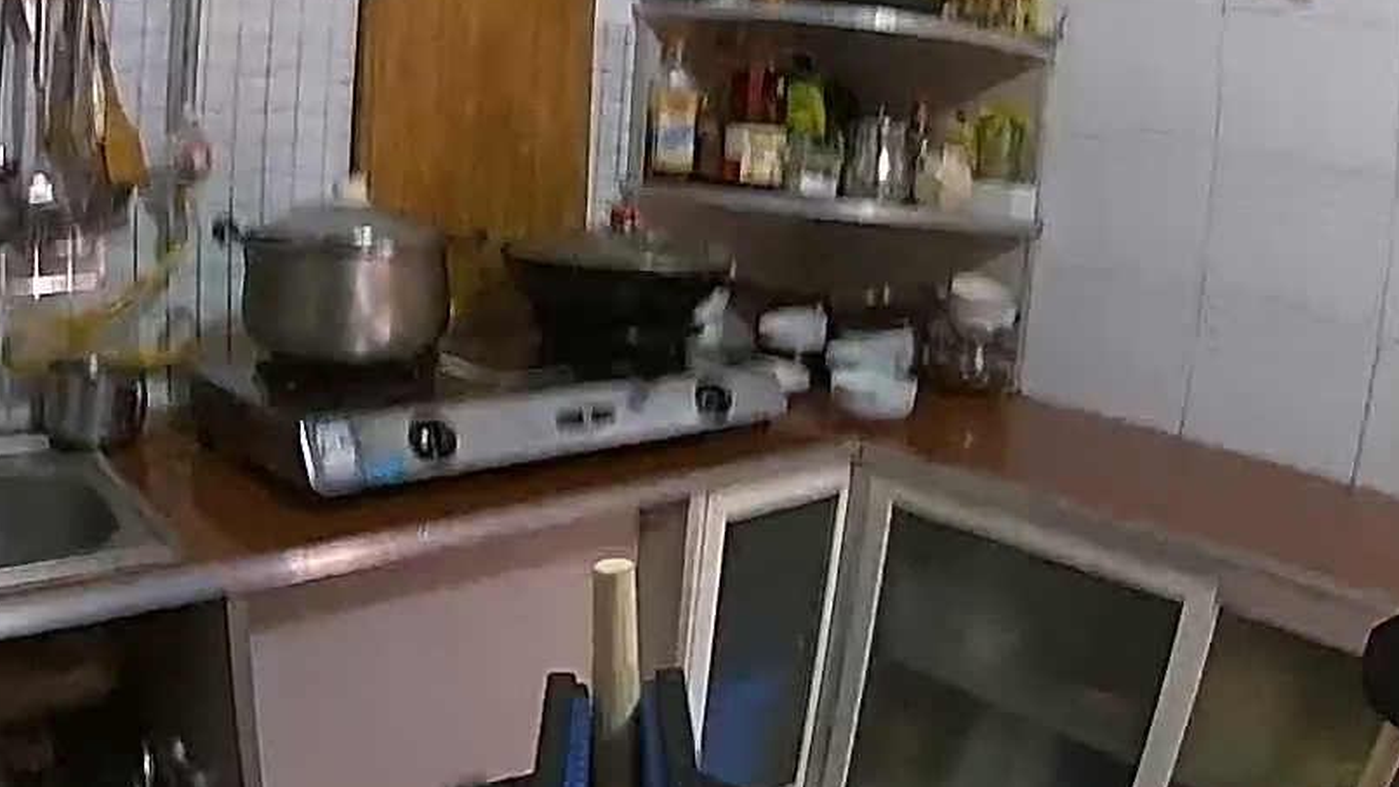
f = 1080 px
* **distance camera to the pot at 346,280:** 44.7 in
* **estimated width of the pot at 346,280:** 9.6 in
